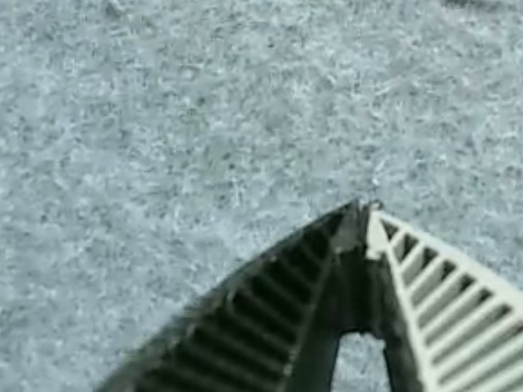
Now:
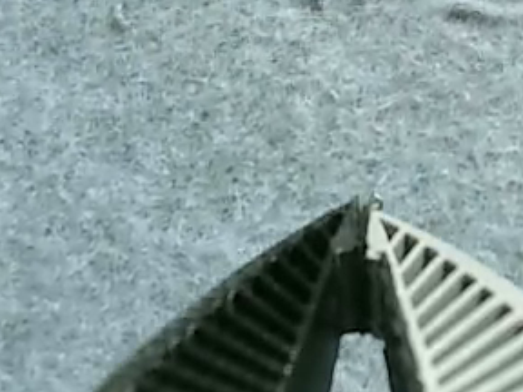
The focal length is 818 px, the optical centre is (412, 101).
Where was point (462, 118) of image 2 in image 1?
[460, 104]
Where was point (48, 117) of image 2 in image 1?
[43, 103]
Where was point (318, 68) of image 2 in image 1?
[315, 53]
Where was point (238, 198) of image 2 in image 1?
[235, 185]
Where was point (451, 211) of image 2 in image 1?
[449, 197]
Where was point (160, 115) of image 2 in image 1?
[156, 101]
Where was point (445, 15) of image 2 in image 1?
[443, 0]
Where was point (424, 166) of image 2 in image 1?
[422, 151]
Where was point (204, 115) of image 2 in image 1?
[200, 101]
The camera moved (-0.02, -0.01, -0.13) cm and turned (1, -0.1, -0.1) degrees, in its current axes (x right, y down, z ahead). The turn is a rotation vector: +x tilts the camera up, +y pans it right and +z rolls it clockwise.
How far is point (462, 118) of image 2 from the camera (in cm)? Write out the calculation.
Same point in image 1: (460, 104)
Lens distortion: small
Without the rotation = (460, 104) rotated by (-1, 0.1, 0.1) degrees = (461, 118)
Shift in x = 461 − 462 = -1 px, too small to triangulate
Depth ≈ 17.5 cm
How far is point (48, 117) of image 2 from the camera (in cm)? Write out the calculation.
Same point in image 1: (43, 103)
Lens distortion: small
Without the rotation = (43, 103) rotated by (-1, 0.1, 0.1) degrees = (45, 117)
Shift in x = 45 − 48 = -3 px, too small to triangulate
Depth ≈ 18.5 cm
